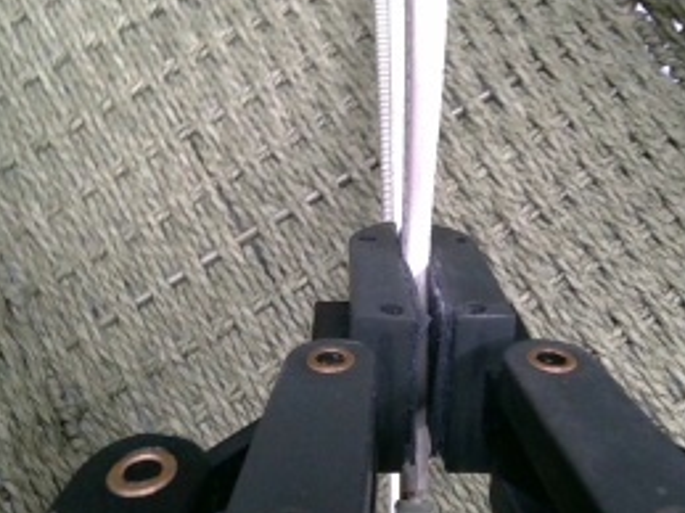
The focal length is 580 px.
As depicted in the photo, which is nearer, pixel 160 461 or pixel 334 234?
pixel 160 461

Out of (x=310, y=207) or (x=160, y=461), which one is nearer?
(x=160, y=461)

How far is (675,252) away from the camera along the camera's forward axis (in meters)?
0.194

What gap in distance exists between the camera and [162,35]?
22.5 centimetres

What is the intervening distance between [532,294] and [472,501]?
7.1 centimetres

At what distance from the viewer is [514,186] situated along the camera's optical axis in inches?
8.00

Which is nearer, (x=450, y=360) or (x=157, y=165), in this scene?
(x=450, y=360)

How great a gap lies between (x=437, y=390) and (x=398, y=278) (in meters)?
0.020

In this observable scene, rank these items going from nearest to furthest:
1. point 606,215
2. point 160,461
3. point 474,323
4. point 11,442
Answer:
point 160,461 < point 474,323 < point 11,442 < point 606,215

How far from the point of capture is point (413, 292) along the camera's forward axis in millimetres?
94

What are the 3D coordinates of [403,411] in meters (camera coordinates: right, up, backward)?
(0.009, -0.023, -0.085)

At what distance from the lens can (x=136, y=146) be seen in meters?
0.214

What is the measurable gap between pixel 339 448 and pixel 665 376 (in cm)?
16.5

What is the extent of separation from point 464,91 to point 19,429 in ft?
0.595

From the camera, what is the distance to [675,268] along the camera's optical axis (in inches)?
7.60

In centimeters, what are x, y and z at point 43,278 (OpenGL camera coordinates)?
(-10.4, -0.8, -20.4)

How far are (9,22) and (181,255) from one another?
118 mm

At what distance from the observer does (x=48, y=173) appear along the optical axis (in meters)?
0.214

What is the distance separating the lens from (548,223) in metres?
0.199

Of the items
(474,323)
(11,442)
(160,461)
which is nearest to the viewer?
(160,461)

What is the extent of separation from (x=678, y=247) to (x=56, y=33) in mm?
244

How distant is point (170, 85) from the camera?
220 mm

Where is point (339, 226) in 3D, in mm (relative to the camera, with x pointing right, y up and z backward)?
(-1, 10, -203)
